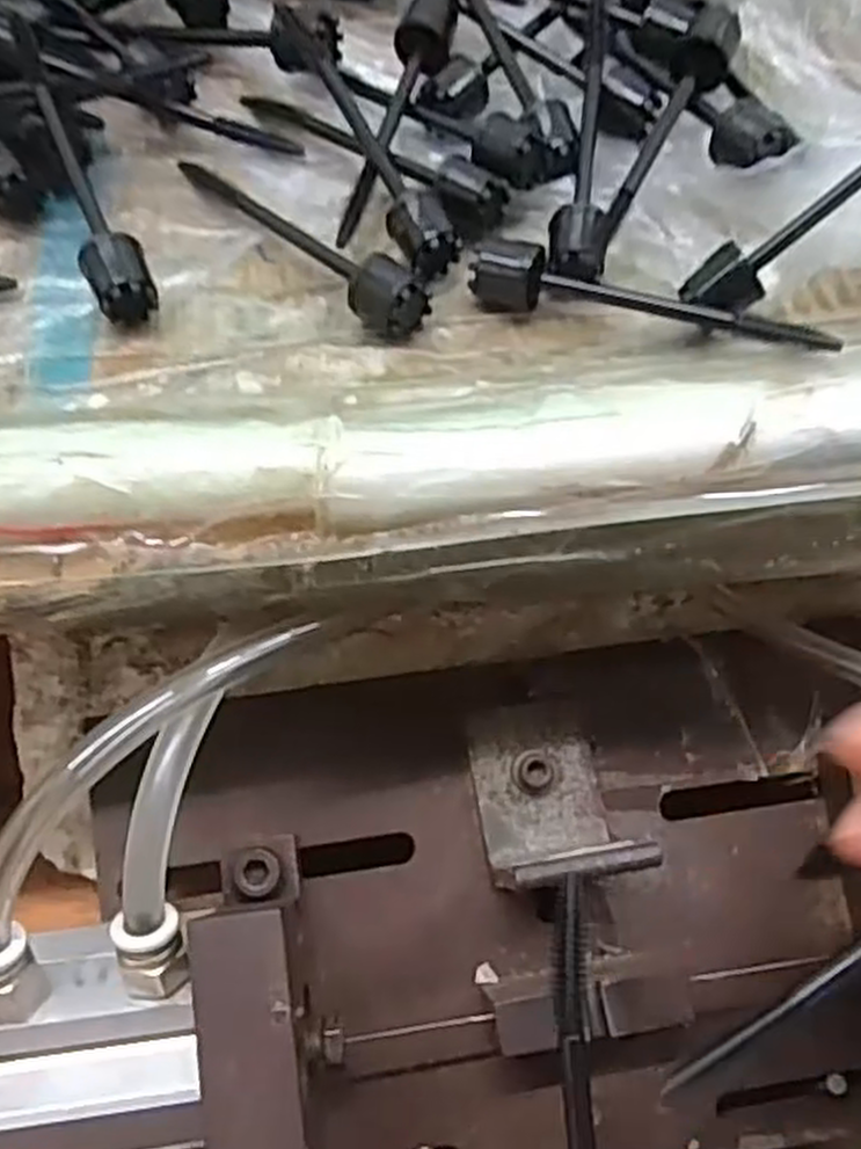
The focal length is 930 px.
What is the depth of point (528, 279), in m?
0.21
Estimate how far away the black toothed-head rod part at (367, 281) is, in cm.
23.2
